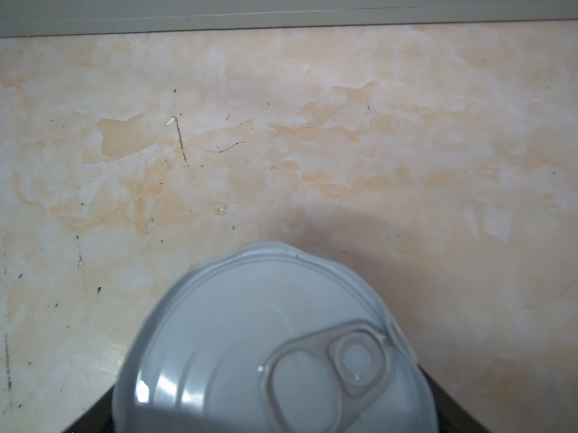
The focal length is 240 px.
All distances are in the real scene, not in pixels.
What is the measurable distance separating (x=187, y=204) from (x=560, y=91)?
22.5 centimetres

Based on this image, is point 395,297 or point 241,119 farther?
point 241,119

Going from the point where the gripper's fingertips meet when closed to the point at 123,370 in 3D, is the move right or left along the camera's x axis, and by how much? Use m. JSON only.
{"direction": "left", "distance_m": 0.035}

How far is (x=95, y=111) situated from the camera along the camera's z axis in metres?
0.148

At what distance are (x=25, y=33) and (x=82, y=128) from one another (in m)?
0.094

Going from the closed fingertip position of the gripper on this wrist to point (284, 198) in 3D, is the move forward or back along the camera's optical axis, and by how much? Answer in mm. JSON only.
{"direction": "forward", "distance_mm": 39}

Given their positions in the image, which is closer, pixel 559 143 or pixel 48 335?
pixel 48 335

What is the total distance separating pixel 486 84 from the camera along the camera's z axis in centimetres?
15.1

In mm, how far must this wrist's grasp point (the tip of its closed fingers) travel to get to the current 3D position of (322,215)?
65

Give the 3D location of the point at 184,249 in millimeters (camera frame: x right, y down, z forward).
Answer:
(-57, 17, 129)

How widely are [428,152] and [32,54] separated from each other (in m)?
0.276

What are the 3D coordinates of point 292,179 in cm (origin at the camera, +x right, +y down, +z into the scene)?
(0.1, -2.0, 13.8)

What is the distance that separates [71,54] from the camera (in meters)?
0.159

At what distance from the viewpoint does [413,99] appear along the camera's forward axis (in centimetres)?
14.9

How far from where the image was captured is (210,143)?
0.143 m

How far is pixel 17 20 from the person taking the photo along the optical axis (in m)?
0.149

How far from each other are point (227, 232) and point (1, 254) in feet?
0.424

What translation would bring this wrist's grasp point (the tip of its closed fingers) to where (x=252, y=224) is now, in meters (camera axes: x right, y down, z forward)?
(-0.013, -0.042, 0.036)

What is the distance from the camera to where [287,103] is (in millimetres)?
149

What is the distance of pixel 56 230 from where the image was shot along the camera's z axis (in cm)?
13.1

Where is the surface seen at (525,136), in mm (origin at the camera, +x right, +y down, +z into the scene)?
(132, -42, 143)

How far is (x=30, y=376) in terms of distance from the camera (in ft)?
0.377

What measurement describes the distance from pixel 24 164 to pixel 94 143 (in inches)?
1.80

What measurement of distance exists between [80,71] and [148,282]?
0.148 metres
